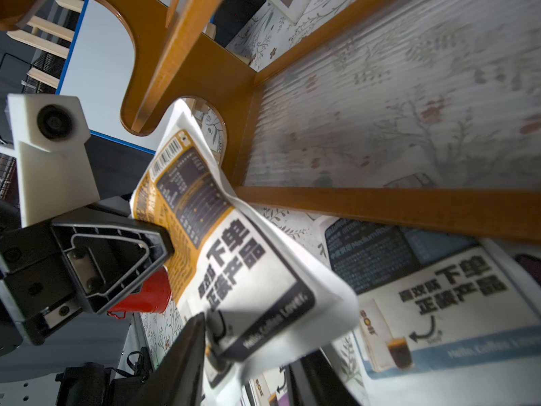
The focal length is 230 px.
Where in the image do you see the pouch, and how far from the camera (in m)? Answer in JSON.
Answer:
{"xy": [237, 252], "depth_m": 0.075}

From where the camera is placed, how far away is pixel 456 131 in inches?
5.95

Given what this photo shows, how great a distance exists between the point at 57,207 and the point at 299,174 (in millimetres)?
206

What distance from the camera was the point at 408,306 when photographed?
14.2cm

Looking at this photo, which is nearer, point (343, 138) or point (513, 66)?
point (513, 66)

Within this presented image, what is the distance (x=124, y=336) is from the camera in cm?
64.3

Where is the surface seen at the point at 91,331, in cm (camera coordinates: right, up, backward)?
(-50.7, -33.9, -59.5)

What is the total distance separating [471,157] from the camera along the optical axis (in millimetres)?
143

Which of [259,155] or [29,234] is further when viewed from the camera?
[259,155]

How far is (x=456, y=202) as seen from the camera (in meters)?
0.124

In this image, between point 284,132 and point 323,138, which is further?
point 284,132

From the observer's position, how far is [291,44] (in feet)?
1.089

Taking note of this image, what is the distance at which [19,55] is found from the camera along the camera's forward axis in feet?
1.520

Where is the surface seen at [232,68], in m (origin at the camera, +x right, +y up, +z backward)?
(-0.053, 0.171, -0.304)

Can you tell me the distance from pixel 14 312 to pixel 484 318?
0.240m

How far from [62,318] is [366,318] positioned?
196 mm

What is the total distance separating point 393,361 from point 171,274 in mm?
138

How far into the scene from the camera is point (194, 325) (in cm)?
7.5
